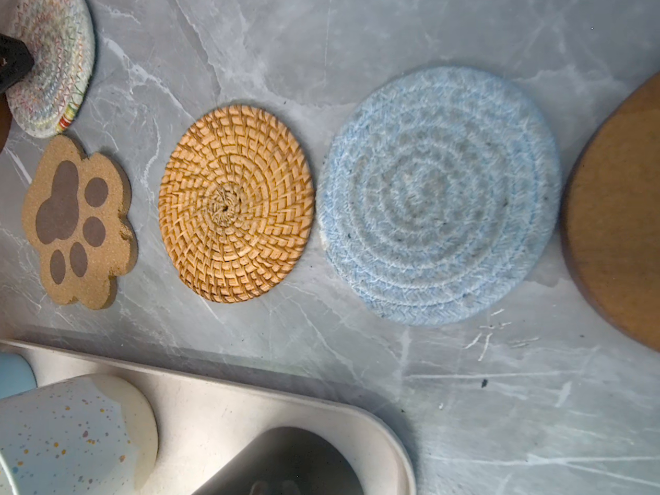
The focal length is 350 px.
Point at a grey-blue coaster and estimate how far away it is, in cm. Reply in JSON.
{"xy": [440, 198], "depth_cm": 16.0}
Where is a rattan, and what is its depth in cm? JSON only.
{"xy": [235, 185], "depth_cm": 20.6}
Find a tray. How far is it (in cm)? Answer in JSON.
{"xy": [211, 415], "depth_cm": 22.9}
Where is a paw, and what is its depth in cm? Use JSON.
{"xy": [79, 230], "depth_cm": 26.4}
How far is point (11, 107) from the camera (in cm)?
28.9
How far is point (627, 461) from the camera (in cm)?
14.4
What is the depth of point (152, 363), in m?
0.252
